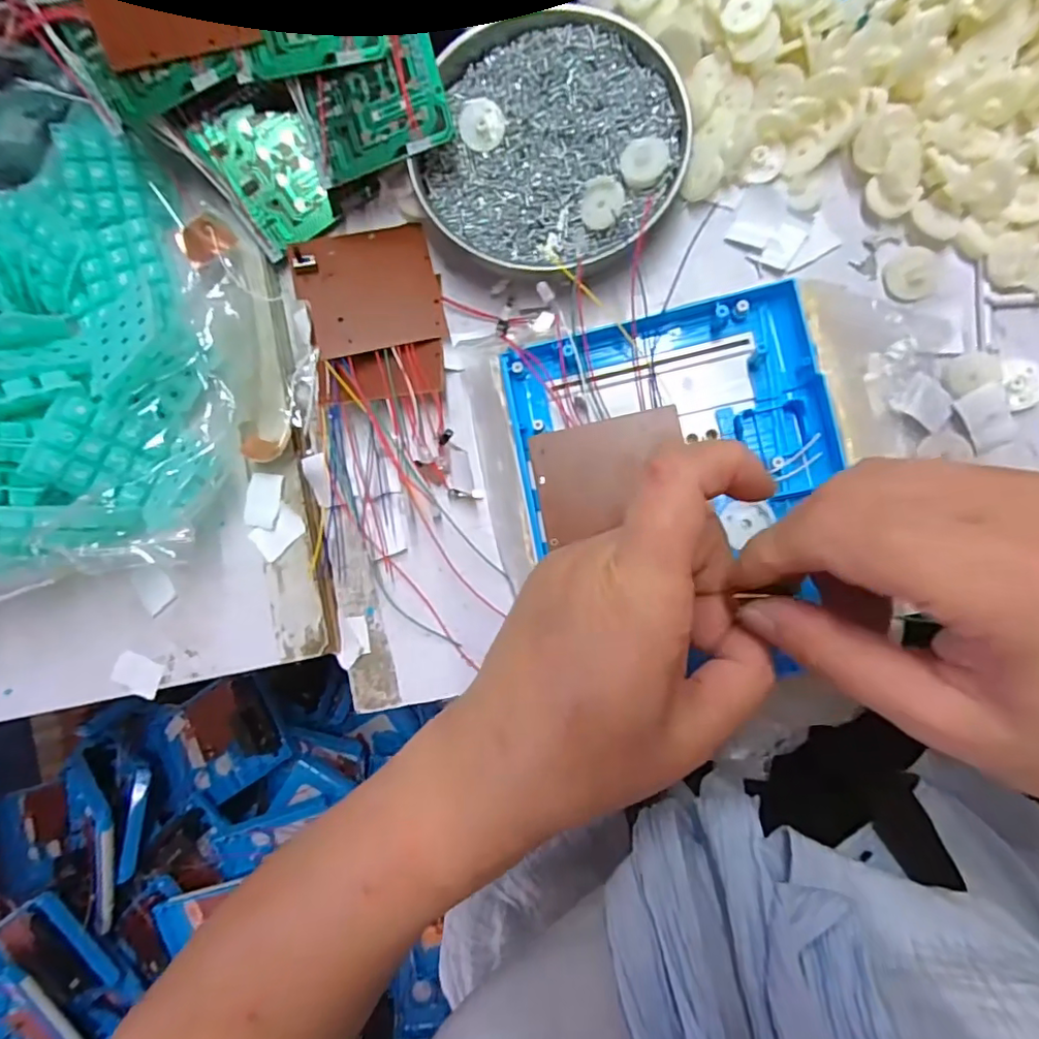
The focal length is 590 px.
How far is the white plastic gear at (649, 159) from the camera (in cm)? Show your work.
Edges: (646, 136), (646, 189)
Physical size ≈ 2.6 cm
Apparent size = 189 - 136 = 53 px
Depth = focal length × physical size / apparent size = 590 × 2.6 / 53 = 28.9 cm
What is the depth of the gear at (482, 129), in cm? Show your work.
Edges: (483, 97), (484, 154)
Physical size ≈ 3.0 cm
Apparent size = √((484 - 483)² + (154 - 97)²) = 57 px
Depth = focal length × physical size / apparent size = 590 × 3.0 / 57 = 31.1 cm
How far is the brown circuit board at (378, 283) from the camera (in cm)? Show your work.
Edges: (299, 297), (437, 276)
Physical size ≈ 7.5 cm
Apparent size = √((437 - 299)² + (297 - 276)²) = 140 px
Depth = focal length × physical size / apparent size = 590 × 7.5 / 140 = 31.6 cm
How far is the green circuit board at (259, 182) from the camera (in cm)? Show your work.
Edges: (232, 109), (306, 241)
Physical size ≈ 8.2 cm
Apparent size = √((306 - 232)² + (241 - 109)²) = 151 px
Depth = focal length × physical size / apparent size = 590 × 8.2 / 151 = 32.0 cm
